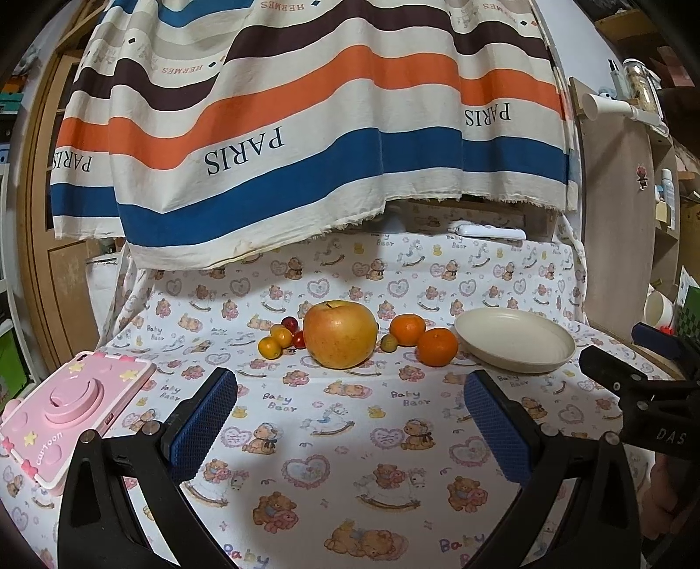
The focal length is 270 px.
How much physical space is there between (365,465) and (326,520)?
0.187 ft

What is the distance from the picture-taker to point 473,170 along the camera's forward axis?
44.5 cm

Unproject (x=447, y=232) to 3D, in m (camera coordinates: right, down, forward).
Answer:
(0.181, -0.109, 0.462)

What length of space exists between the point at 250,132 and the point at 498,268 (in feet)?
1.587

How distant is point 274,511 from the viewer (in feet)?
0.425

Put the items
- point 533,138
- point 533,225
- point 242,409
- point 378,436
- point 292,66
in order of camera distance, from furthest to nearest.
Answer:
point 533,225
point 533,138
point 292,66
point 242,409
point 378,436

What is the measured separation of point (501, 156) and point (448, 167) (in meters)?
0.136

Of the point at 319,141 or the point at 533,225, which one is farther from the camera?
the point at 533,225

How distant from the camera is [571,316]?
1.542 ft

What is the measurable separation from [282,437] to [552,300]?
1.842 ft

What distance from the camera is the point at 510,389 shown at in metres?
0.249

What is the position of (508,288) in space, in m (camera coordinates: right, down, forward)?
(0.316, -0.008, 0.465)

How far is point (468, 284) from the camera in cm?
45.4

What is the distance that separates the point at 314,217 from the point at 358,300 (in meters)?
0.163

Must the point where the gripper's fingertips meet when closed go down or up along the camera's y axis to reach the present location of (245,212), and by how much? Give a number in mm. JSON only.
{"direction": "up", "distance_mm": 146}

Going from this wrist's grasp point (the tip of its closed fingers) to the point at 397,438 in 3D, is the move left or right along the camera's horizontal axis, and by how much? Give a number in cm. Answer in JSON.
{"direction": "right", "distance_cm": 4.2}

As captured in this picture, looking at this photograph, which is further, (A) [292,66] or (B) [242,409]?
(A) [292,66]

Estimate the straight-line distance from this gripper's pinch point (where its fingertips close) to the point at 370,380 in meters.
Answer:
0.173

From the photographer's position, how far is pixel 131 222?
11.32 inches

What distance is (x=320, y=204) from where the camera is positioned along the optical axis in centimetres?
34.2

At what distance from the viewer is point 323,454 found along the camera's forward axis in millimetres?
185

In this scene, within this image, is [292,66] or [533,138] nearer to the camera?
[292,66]

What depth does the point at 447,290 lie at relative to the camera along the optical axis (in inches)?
17.87

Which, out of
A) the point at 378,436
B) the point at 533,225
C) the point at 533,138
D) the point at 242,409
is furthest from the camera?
the point at 533,225

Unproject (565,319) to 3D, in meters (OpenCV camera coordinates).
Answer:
(0.493, 0.062, 0.461)

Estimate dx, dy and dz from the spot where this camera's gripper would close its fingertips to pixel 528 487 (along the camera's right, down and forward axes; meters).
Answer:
(0.043, 0.012, -0.090)

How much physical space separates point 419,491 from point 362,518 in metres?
0.046
